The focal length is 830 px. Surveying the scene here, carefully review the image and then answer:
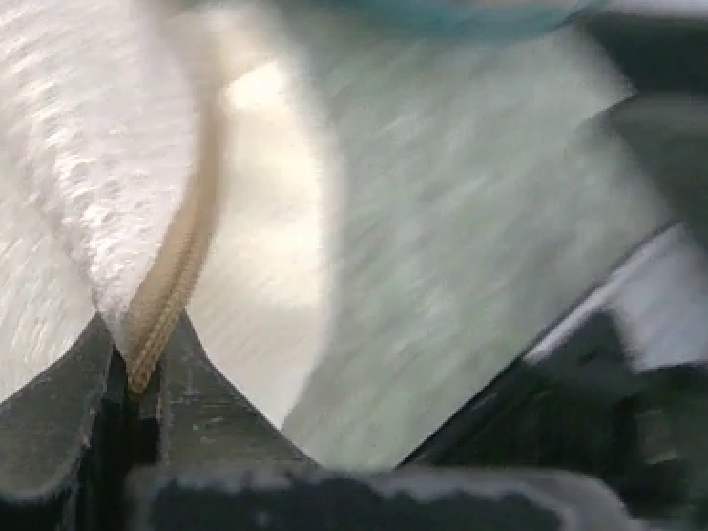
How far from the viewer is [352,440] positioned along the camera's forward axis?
485 mm

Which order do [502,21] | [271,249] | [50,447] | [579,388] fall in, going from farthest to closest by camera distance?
[579,388] > [502,21] > [271,249] > [50,447]

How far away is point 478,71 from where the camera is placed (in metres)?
0.557

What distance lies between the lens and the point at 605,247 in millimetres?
632

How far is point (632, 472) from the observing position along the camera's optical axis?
0.473 meters

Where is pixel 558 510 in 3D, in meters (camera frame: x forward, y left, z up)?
(0.036, -0.008, -0.010)

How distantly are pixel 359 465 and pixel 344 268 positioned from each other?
11.2 cm

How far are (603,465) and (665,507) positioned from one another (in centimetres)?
4.8

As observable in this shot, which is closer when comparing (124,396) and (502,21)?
(124,396)

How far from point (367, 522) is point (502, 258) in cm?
54.0

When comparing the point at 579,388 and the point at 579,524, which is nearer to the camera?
the point at 579,524

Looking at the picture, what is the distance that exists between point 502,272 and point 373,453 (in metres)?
0.151

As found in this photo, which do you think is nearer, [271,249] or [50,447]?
[50,447]

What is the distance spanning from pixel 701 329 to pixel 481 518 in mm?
707

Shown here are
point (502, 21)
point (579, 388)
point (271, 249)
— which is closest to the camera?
point (271, 249)

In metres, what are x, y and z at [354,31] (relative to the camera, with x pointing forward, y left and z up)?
(0.493, 0.001, 0.139)

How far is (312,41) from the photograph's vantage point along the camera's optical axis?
1.555 feet

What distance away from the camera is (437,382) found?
0.528 m

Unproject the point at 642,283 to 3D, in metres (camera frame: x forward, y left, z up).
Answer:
(0.651, -0.202, -0.011)

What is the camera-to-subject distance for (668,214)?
220mm

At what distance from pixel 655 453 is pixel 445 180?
189 millimetres

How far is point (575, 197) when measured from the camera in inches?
24.12

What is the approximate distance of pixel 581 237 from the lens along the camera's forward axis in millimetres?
615
